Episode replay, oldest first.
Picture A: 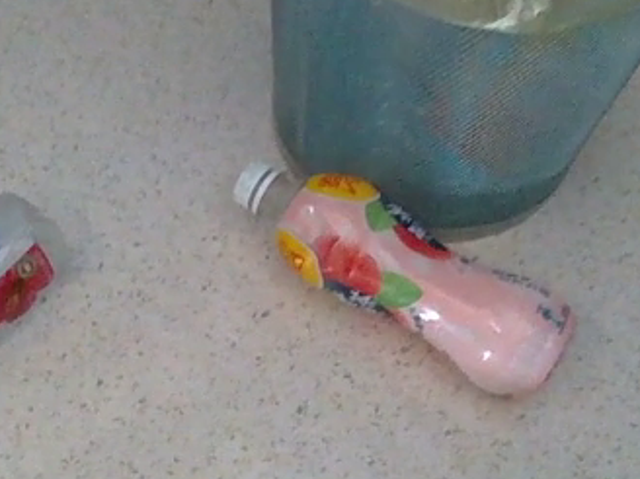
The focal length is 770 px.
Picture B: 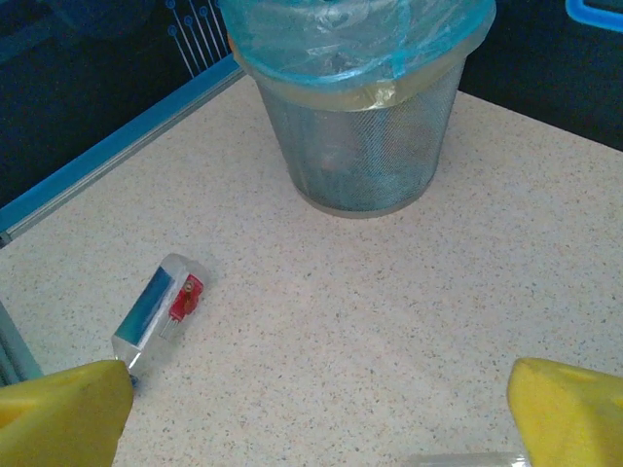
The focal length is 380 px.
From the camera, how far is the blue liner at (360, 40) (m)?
0.276 metres
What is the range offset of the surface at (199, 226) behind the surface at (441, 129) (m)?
0.105 metres
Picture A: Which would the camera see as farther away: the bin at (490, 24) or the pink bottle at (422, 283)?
the pink bottle
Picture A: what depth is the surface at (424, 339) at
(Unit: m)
0.462 metres
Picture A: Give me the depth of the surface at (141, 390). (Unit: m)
0.424 metres
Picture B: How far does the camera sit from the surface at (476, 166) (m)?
0.527 metres
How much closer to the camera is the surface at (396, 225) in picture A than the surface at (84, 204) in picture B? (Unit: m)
0.158 metres
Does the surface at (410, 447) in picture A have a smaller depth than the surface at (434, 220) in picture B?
yes
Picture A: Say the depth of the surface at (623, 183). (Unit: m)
0.551 metres
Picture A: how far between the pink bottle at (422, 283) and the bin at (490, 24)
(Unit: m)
0.145 metres
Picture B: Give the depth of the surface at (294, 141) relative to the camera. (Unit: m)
0.423 metres
